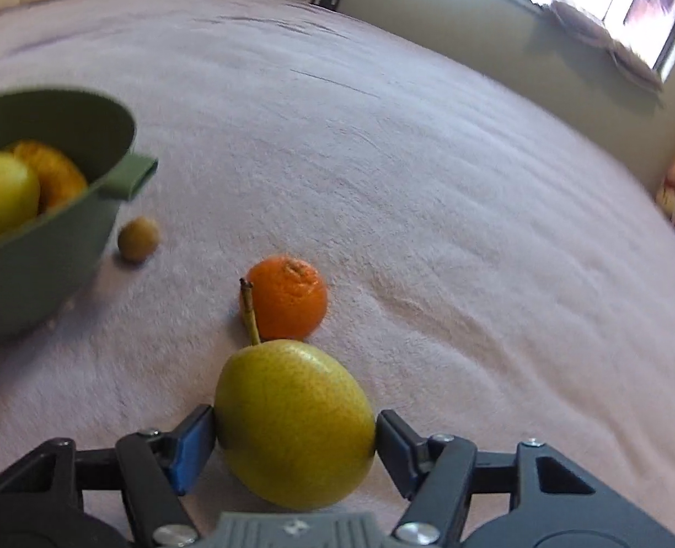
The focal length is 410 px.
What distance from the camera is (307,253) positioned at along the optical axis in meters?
0.276

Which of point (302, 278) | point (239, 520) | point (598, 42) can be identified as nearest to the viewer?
point (239, 520)

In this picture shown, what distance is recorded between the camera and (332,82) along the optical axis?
60.1 centimetres

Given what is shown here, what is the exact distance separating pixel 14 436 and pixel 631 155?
2.640m

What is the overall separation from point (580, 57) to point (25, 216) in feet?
7.909

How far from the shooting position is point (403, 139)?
1.627 feet

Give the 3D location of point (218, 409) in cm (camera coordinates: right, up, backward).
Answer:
(-3.8, -4.3, -12.4)

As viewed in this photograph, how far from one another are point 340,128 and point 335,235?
0.212 metres

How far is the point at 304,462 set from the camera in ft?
0.365

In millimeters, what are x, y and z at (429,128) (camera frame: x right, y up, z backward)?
(137, 214, -571)

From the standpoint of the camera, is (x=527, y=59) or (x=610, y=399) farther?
(x=527, y=59)

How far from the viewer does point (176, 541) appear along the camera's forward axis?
1.91 inches

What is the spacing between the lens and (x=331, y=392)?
4.74 inches

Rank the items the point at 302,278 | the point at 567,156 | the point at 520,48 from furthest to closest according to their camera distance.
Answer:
the point at 520,48 → the point at 567,156 → the point at 302,278

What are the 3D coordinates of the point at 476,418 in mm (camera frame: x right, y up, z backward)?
(82, -81, -219)

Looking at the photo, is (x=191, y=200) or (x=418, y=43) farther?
(x=418, y=43)

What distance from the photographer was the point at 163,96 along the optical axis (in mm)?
403

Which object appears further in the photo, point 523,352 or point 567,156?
point 567,156

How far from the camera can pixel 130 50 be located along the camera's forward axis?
0.510 meters

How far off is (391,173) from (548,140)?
2.273ft

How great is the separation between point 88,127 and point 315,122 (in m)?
0.282

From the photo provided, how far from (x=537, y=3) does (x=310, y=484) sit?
7.791 ft

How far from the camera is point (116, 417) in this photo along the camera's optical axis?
15.8 centimetres
